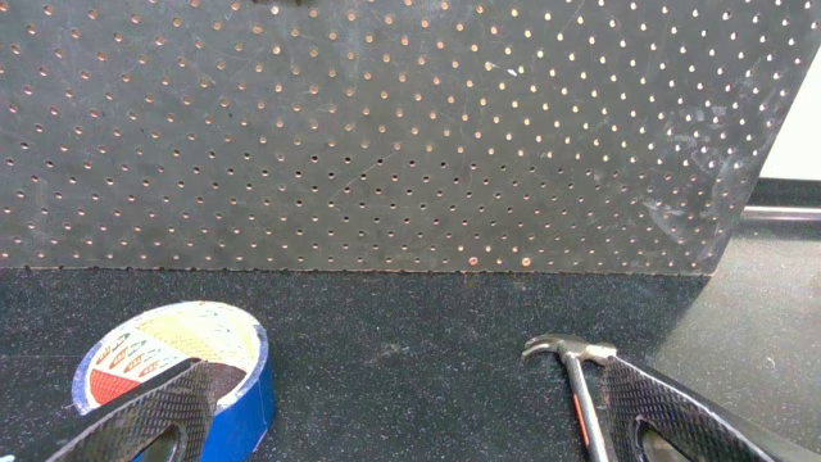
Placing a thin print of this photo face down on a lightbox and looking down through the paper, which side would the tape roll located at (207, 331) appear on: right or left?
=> right
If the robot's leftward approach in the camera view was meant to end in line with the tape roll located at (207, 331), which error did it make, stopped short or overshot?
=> stopped short
